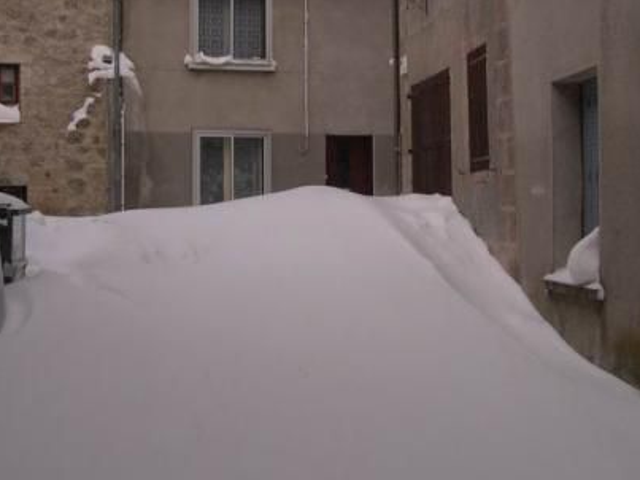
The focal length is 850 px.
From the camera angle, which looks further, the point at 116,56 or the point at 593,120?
the point at 116,56

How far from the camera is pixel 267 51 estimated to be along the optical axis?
14.2 meters

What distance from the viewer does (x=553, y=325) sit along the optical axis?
242 inches

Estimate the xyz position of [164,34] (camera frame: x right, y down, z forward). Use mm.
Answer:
(-2573, -3400, 13906)

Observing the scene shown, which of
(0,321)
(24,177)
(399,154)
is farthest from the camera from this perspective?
(24,177)

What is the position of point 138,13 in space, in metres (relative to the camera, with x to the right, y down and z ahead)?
(-2.99, -3.74, 13.87)

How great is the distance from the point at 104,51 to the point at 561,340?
400 inches

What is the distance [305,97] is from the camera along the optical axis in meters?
14.4

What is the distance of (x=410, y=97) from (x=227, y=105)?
5039 mm

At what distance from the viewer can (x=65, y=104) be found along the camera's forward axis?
13.8m

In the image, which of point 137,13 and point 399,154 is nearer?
point 399,154

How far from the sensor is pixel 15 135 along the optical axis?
13595mm

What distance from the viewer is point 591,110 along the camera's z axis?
6028mm

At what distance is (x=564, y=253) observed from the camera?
620cm

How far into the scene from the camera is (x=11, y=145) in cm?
1358

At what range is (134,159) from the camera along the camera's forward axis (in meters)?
13.7

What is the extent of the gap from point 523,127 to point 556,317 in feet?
5.16

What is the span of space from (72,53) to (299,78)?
3770 mm

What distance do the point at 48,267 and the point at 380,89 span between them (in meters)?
9.72

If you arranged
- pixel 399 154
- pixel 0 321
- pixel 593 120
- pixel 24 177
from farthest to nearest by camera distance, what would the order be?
1. pixel 24 177
2. pixel 399 154
3. pixel 593 120
4. pixel 0 321

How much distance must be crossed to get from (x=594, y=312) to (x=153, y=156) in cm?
961

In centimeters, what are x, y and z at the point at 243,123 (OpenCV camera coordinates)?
(-127, -195, 1411)

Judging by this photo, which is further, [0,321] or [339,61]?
[339,61]
